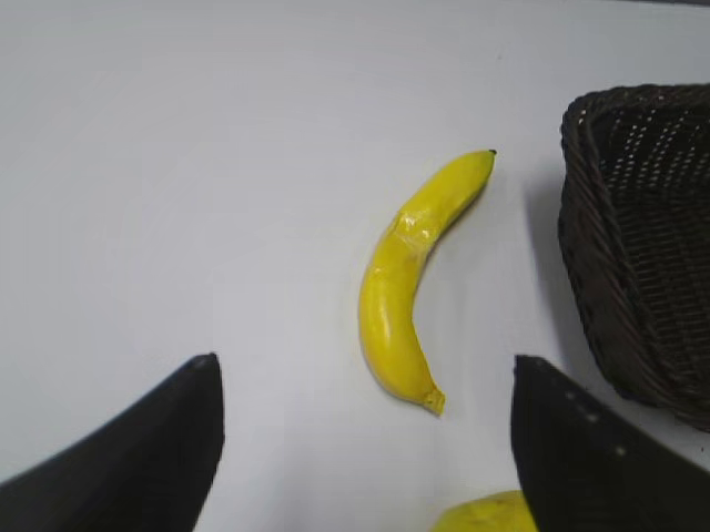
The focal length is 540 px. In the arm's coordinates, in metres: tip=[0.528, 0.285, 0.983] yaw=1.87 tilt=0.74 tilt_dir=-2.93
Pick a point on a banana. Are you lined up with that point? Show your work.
Banana: pixel (407, 283)
Going straight down, the gripper lands at: (330, 441)
Offset right in the picture ≈ 0.045 m
Offset up in the picture ≈ 0.094 m
Picture right, in the arm's axes = (cos(yaw), sin(yaw)) = (cos(1.87), sin(1.87)) = (-0.295, 0.956)
Picture up, in the arm's axes = (-sin(yaw), cos(yaw)) = (-0.956, -0.295)
Move = offset right · picture right + offset up · picture up = 0.045 · (-0.295, 0.956) + 0.094 · (-0.956, -0.295) = (-0.103, 0.015) m
Goal = tip + move = (0.528, 0.285) + (-0.103, 0.015) = (0.425, 0.300) m
Distance to move = √((-0.103)² + 0.015²) = 0.104 m
Lined up (within 0.02 m)? 0.104 ≥ 0.02, so no
